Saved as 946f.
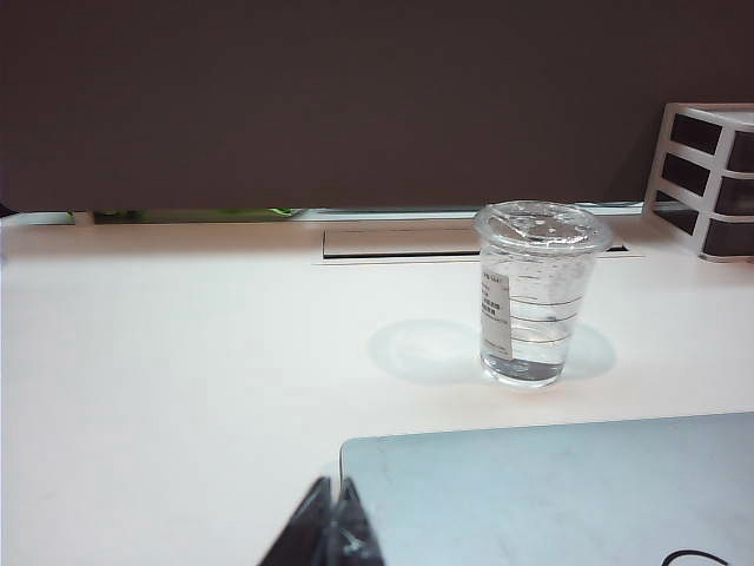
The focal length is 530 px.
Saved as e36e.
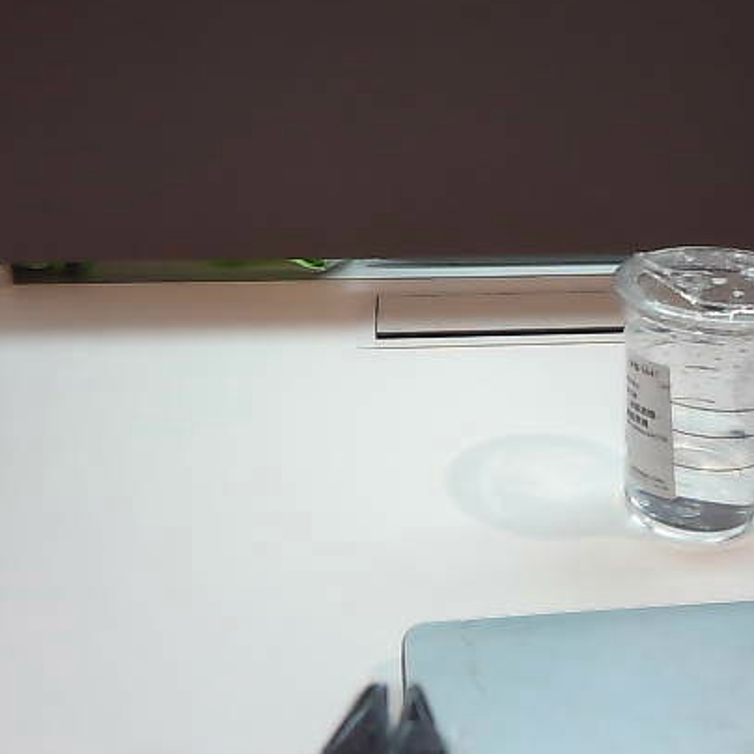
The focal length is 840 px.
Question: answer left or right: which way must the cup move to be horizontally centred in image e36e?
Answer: left

